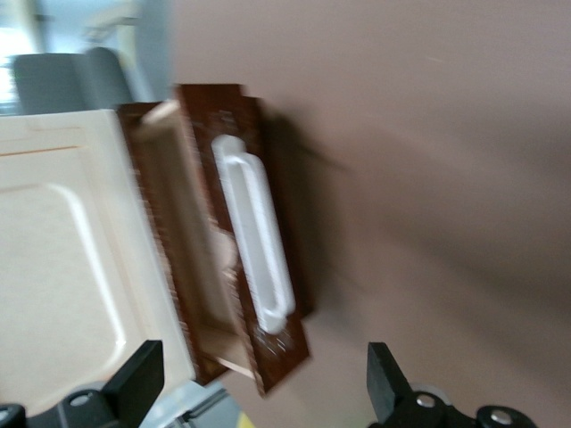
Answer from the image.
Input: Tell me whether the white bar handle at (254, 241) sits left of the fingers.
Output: yes
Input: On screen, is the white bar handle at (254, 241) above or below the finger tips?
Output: above
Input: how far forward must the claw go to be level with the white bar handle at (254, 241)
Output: 19.8 centimeters
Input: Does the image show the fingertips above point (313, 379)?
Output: yes
